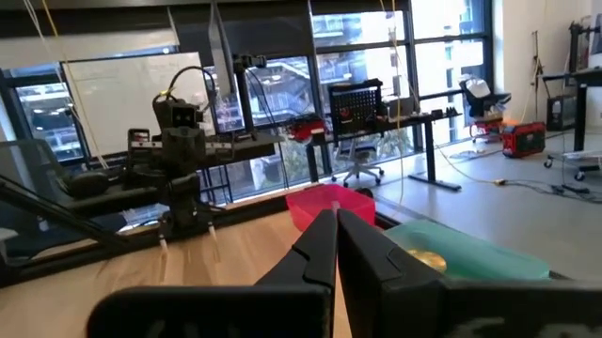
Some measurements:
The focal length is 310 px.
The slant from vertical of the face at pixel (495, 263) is 4 degrees.
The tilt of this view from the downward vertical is 75 degrees.
